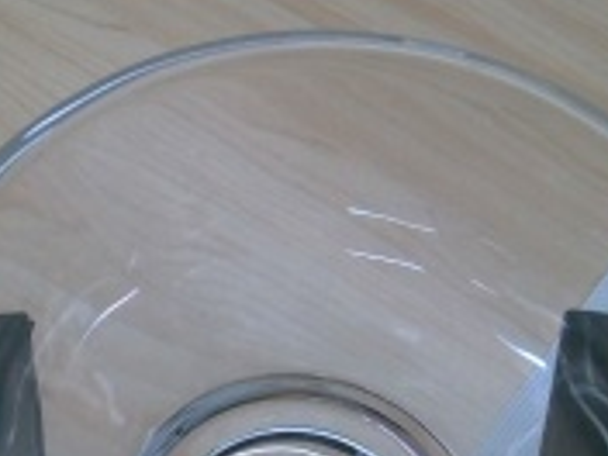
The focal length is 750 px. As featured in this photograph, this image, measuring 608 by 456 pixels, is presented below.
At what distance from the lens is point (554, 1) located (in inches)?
14.55

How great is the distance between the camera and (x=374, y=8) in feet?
1.171

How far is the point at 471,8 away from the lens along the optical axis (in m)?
0.362

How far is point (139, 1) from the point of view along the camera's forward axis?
1.141ft

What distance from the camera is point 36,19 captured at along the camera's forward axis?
0.337 m

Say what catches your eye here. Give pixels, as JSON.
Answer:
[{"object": "glass", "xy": [312, 198]}]

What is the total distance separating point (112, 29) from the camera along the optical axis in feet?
1.104

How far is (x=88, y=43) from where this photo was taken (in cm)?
33.0

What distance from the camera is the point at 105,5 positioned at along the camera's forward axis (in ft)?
1.132
